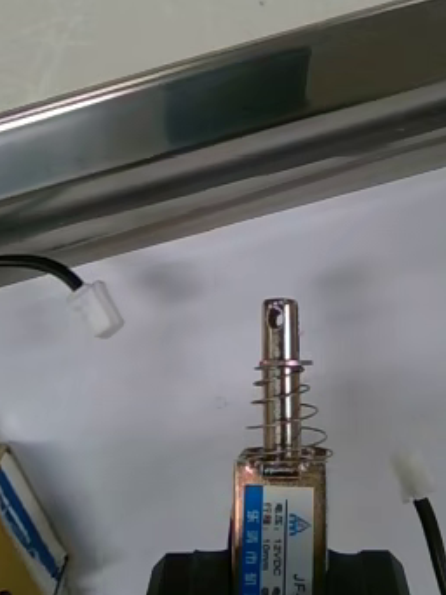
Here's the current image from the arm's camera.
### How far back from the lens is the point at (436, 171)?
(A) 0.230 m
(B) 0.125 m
B

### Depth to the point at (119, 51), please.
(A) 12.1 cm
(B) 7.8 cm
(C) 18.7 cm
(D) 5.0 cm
A

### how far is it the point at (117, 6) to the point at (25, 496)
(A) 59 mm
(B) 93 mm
B

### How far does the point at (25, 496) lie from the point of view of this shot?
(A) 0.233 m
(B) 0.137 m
B

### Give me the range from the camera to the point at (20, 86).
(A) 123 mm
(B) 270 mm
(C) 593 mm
A

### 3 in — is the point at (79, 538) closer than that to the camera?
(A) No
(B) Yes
A

